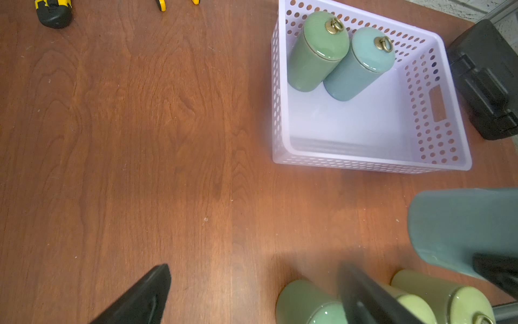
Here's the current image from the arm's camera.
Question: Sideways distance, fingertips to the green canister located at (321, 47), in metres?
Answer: 0.097 metres right

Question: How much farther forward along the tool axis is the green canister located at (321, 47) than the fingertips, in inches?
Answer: 9.9 inches

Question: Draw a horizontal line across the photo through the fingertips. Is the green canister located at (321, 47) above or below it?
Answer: above

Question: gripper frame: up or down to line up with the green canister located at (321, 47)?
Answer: up

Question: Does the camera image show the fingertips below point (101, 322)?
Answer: no

